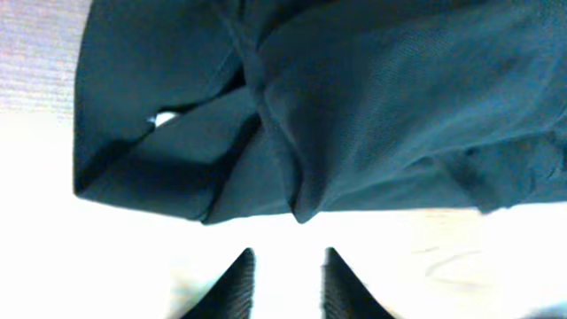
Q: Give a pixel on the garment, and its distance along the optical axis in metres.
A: (355, 97), 0.104 m
